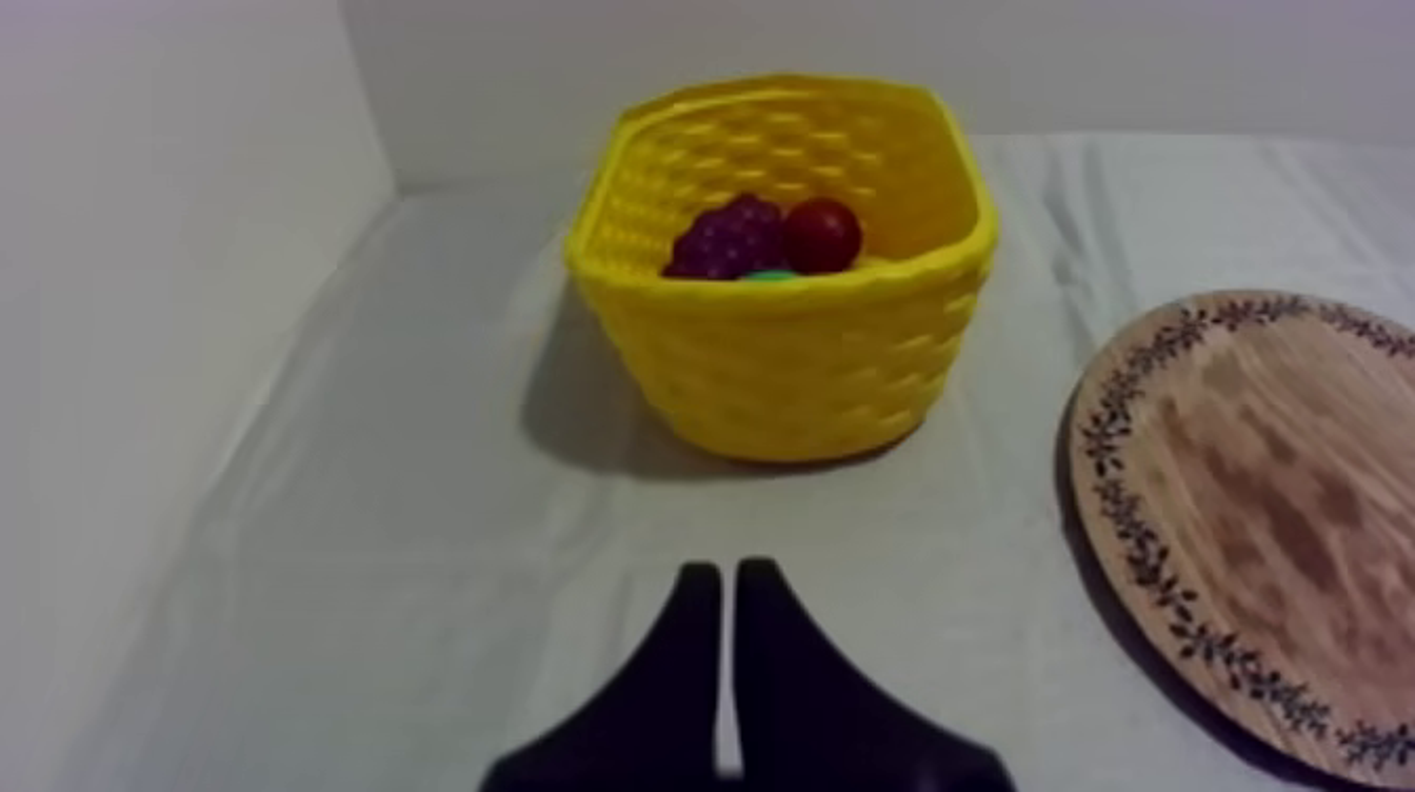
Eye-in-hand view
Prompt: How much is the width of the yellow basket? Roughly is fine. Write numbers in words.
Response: eighteen centimetres

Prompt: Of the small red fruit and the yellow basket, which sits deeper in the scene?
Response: the small red fruit

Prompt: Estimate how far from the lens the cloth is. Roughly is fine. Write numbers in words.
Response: forty-one centimetres

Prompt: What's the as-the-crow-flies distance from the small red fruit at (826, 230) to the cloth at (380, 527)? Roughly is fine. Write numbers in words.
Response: thirty centimetres

